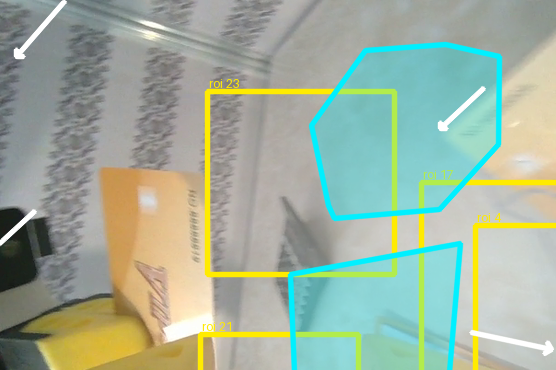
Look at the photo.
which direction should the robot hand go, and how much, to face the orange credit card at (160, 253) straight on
0.046 m left, then 0.002 m up.
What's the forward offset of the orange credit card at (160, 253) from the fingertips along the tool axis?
Roughly 0.045 m.
